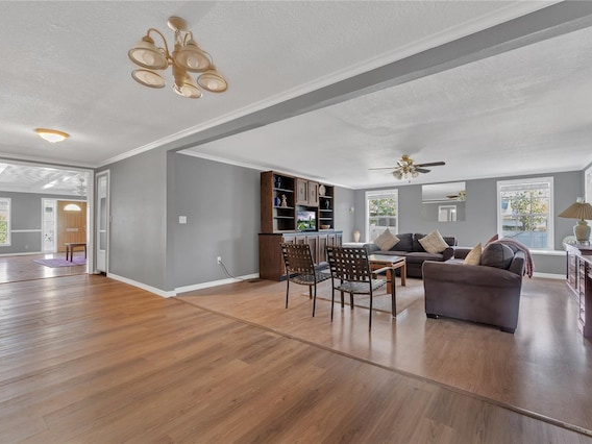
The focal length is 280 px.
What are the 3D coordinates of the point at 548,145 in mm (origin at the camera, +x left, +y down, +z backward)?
(-3967, -1201, -4195)

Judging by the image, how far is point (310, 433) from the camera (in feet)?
5.13

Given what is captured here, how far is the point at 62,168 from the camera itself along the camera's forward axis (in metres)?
6.13

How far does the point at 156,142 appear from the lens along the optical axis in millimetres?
4596

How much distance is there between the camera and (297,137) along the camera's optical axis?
13.4ft

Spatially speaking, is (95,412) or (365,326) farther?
(365,326)

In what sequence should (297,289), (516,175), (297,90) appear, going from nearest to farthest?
(297,90), (297,289), (516,175)

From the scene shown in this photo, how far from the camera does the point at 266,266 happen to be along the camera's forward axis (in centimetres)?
607

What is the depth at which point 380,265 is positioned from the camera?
4.23 metres

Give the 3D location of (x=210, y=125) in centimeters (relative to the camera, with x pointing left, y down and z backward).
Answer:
(108, -123, -362)

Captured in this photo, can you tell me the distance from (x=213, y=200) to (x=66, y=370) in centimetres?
349

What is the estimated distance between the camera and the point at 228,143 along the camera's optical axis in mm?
4505

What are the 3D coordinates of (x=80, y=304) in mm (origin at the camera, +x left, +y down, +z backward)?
(3059, 1183, -4176)

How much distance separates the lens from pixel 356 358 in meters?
2.42

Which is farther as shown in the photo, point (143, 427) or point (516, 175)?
point (516, 175)

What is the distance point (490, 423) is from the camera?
62.2 inches

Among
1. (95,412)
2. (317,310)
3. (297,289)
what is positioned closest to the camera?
(95,412)

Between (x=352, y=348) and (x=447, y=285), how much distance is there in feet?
5.03

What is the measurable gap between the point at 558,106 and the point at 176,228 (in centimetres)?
534

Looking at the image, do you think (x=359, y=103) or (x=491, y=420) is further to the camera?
(x=359, y=103)

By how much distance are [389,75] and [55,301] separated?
5317mm

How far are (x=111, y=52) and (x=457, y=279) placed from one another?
156 inches

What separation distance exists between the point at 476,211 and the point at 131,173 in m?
7.94
